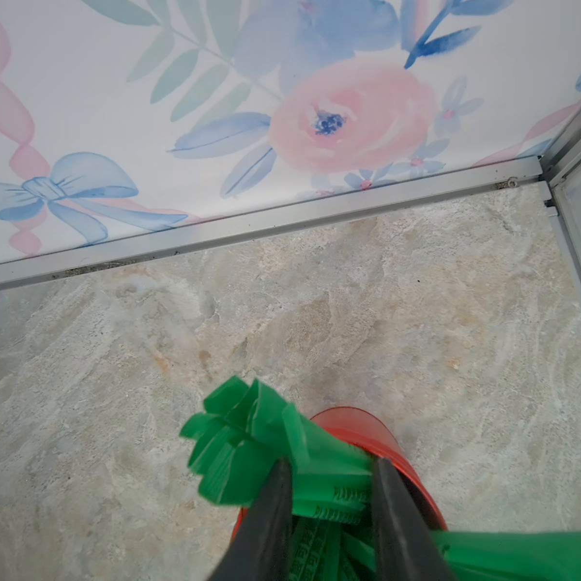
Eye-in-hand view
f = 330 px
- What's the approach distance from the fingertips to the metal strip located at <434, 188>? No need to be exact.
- Around 30 cm.
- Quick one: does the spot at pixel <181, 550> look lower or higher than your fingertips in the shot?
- Lower.
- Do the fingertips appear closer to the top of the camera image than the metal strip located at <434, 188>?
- No.
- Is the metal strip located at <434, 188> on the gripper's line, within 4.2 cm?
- No.
